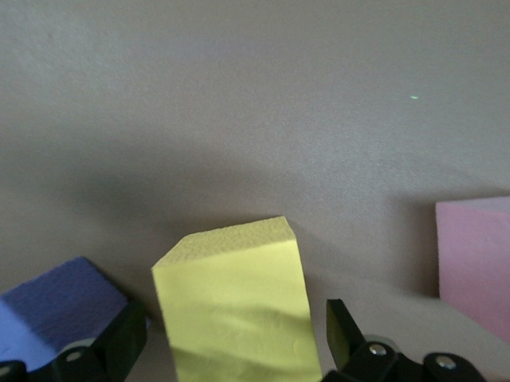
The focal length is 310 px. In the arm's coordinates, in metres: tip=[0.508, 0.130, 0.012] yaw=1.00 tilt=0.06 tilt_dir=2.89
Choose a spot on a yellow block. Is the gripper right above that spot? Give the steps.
Yellow block: at (235, 309)
Spot straight below the gripper: (236, 304)
Gap right in the picture ≈ 0.003 m
Gap up in the picture ≈ 0.019 m
Picture right, in the arm's axes = (cos(yaw), sin(yaw)) = (cos(1.00), sin(1.00)) = (0.540, 0.841)
Picture up, in the arm's axes = (-sin(yaw), cos(yaw)) = (-0.841, 0.540)
Move = gap right · picture right + gap up · picture up = 0.003 · (0.540, 0.841) + 0.019 · (-0.841, 0.540) = (-0.014, 0.013) m
Target = tip + move = (0.508, 0.130) + (-0.014, 0.013) = (0.494, 0.143) m
Distance to move = √((-0.014)² + 0.013²) = 0.019 m
Lined up (within 0.02 m)? 0.019 < 0.02, so yes
